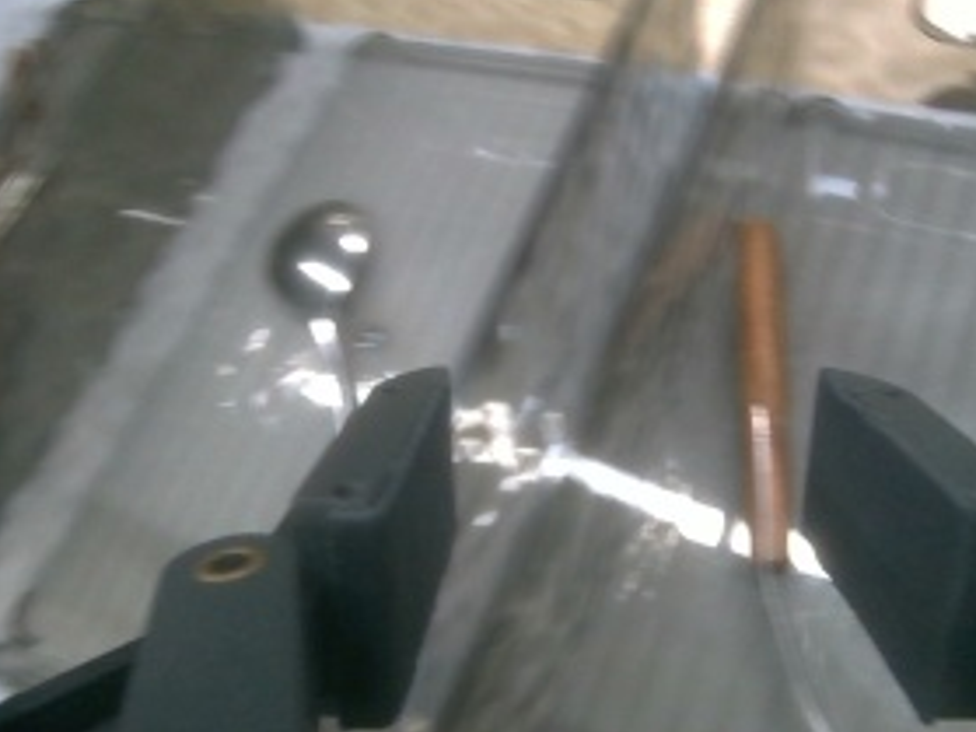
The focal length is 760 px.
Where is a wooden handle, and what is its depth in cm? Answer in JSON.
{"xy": [760, 274], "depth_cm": 21.5}
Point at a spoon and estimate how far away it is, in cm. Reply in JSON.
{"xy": [323, 243], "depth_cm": 27.4}
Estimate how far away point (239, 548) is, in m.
0.068
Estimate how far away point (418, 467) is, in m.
0.080
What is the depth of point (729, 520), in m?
0.204
